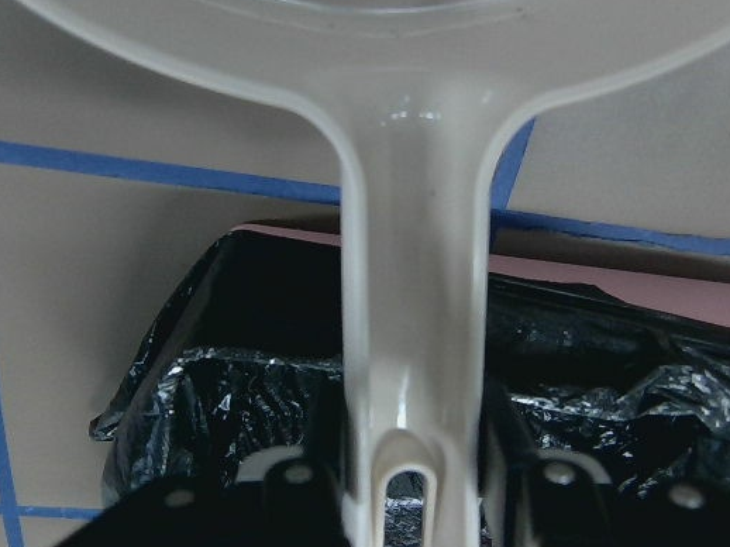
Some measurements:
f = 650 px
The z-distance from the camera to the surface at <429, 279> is 0.147 meters.
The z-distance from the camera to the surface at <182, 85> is 0.258 meters.
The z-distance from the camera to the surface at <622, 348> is 0.236 meters.
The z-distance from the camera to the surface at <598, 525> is 0.093 meters.
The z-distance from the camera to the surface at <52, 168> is 0.270 meters.
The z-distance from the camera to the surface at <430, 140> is 0.143 meters.
